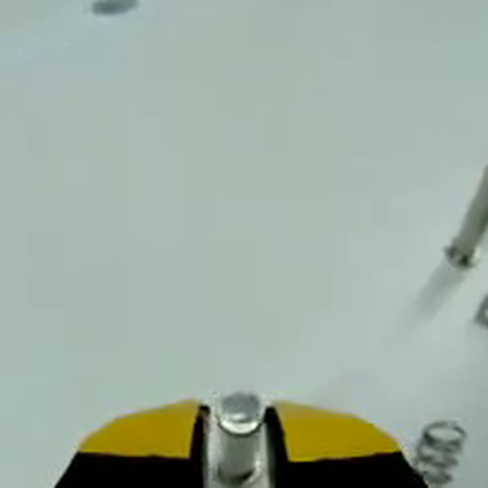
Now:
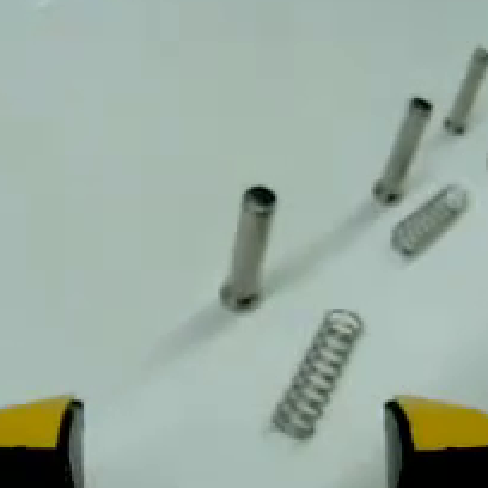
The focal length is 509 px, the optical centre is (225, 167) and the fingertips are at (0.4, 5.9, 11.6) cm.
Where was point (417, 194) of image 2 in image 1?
out of view
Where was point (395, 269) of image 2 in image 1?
[484, 349]
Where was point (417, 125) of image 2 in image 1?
out of view
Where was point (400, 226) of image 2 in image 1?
out of view
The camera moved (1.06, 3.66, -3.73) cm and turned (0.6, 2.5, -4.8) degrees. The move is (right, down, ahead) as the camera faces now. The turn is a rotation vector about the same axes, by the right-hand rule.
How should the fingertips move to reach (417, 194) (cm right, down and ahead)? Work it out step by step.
Match in image 1: out of view, so can't triangulate
Estimated depth ≈ 26.1 cm
Right of the camera ≈ 10.4 cm
Down from the camera ≈ 1.5 cm
Offset = (right, down, depth) − fingertips = (10.4, 1.5, 26.1) − (0.4, 5.9, 11.6) = (10.0, -4.4, 14.5) cm
Would the fingertips close on that exact spot? no
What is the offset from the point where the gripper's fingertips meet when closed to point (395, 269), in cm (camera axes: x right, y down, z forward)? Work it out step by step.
Match in image 1: (484, 349)
Lens distortion: too large to triangulate
Estimated depth ≈ 22.1 cm
Right of the camera ≈ 7.8 cm
Down from the camera ≈ 4.7 cm
Offset = (right, down, depth) − fingertips = (7.8, 4.7, 22.1) − (0.4, 5.9, 11.6) = (7.4, -1.2, 10.5) cm
Would the fingertips close on that exact spot? no
